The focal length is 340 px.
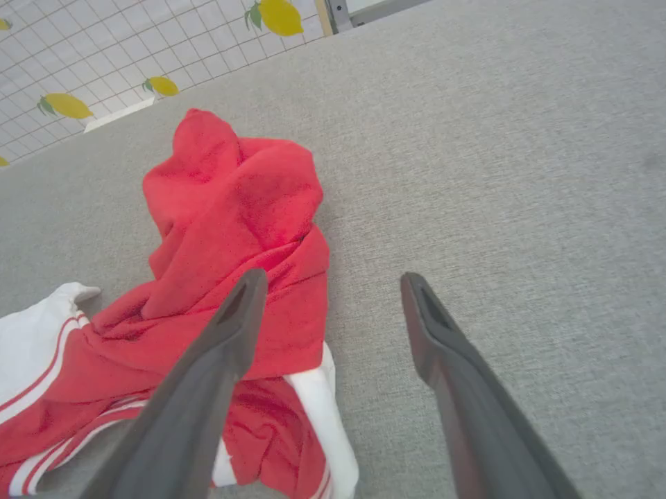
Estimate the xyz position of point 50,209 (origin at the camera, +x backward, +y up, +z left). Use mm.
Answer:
(-313, 38, 269)

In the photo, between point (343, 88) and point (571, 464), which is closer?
point (571, 464)

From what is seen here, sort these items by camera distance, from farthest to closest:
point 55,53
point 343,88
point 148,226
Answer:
point 55,53, point 343,88, point 148,226

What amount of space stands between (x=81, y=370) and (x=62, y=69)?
90.1cm

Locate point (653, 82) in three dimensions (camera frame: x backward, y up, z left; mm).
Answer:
(-217, 107, -206)

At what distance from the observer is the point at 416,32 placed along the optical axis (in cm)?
30.0

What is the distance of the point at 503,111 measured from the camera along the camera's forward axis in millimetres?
228

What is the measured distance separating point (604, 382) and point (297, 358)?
0.135 metres

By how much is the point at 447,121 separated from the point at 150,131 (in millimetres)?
287

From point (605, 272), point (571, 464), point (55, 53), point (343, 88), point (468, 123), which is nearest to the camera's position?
point (571, 464)

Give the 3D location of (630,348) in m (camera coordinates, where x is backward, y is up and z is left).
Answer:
(-0.154, -0.044, -0.133)

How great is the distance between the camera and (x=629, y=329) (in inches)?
6.19

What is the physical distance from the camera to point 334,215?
0.219m

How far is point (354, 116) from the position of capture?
0.260 meters

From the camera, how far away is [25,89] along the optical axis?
777mm

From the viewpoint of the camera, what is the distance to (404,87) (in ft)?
0.865

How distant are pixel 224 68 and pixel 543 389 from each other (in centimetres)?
89.5

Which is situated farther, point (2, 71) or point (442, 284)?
point (2, 71)

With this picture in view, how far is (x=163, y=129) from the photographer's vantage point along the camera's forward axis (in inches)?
13.16

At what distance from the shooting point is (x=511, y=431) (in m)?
0.061

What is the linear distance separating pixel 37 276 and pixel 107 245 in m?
0.071

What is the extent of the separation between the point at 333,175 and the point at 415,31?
0.173m
